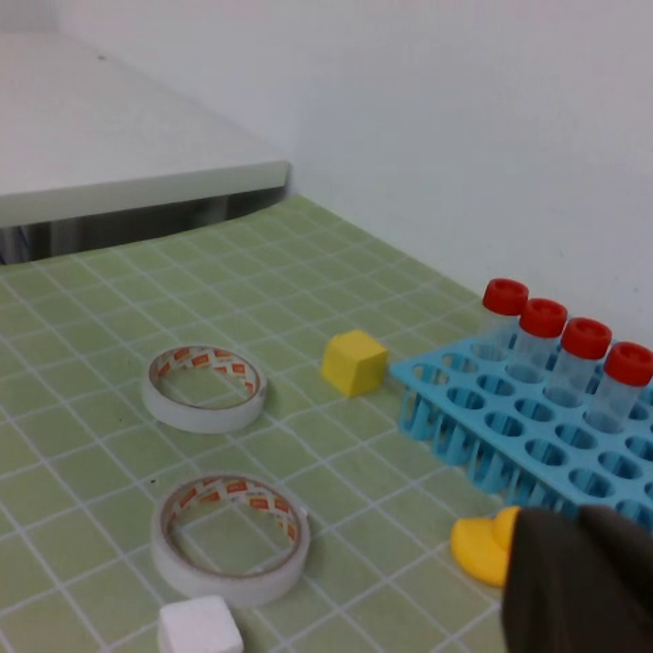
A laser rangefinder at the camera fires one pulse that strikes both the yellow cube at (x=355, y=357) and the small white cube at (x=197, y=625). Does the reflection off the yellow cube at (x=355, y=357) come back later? Yes
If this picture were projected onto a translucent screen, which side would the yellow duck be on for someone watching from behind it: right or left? Left
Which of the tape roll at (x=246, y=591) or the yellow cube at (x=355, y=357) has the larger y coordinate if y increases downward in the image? The tape roll
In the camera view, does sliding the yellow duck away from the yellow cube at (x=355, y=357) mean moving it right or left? Right
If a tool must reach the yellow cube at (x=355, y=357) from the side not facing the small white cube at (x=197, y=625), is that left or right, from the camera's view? Right
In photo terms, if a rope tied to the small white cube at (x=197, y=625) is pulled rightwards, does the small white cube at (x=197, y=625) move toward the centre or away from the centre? Toward the centre
